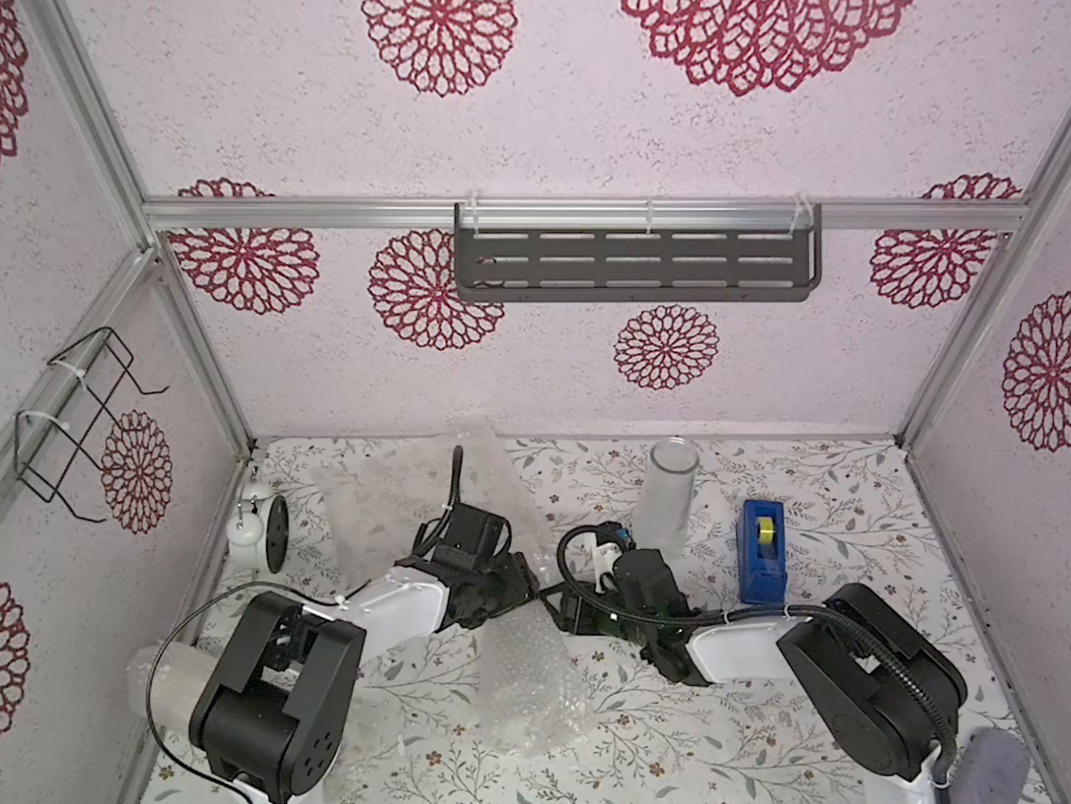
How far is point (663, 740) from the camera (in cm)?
90.1
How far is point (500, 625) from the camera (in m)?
0.923
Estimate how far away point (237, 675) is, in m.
0.515
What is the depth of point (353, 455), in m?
1.225
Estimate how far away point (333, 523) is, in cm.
112.4
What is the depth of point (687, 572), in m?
1.068
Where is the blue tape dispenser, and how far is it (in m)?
(763, 562), 1.011 m
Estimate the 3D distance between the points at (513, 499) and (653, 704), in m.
0.392
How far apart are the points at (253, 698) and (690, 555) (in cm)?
72.5
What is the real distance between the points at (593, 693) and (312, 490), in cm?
57.8
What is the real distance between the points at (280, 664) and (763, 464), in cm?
89.9
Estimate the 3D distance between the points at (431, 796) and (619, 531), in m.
0.398
